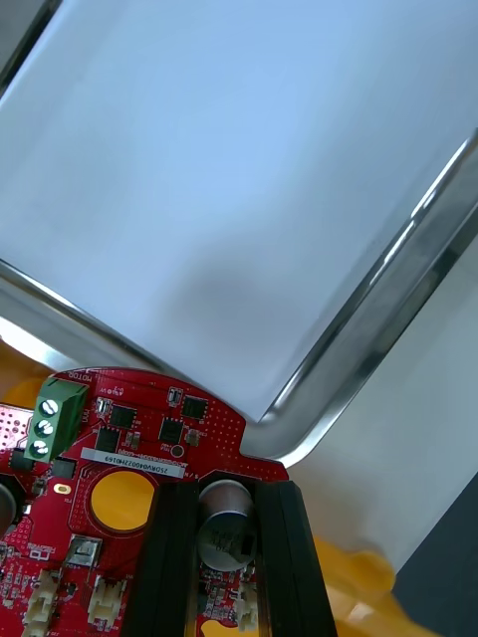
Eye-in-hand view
I'd like to know the distance between the round red circuit board at x=150, y=448 and the point at x=164, y=571.
Answer:
4.5 cm
Please tell me the depth of the round red circuit board at x=150, y=448 as seen from the camera.
Answer:
11.6 cm
Measured from the camera, is the point at x=164, y=571 farther than the point at x=430, y=459? Reply YES or NO.
Answer:
NO
depth from camera for the point at x=240, y=534
Answer:
9.4 cm
Tell me how far into the scene the point at x=408, y=280 sits, measured from the camera.
Answer:
21.4 cm
How much distance lies between the point at x=408, y=280 and the point at x=427, y=457, point to point?
Answer:
13.5 cm
